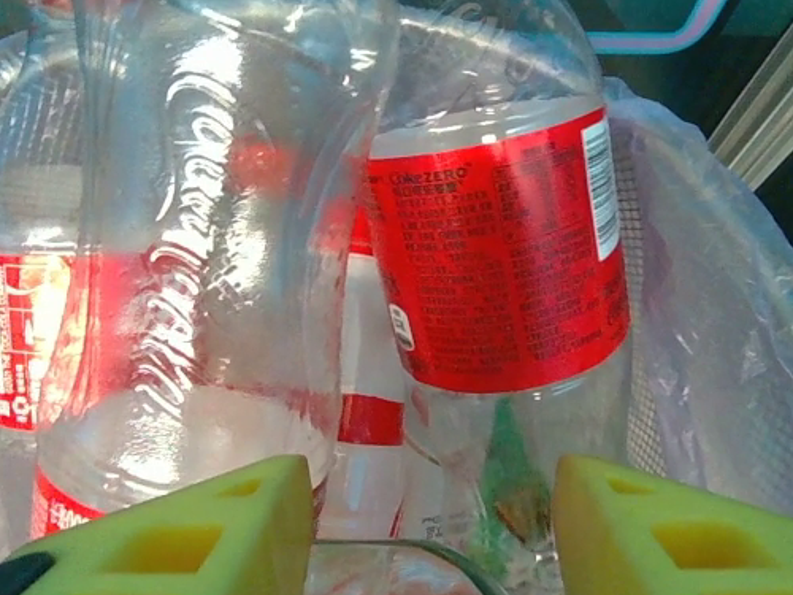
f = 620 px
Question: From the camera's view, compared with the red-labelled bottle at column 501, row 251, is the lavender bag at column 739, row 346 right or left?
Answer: right

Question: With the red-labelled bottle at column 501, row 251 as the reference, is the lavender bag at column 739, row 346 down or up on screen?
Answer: down

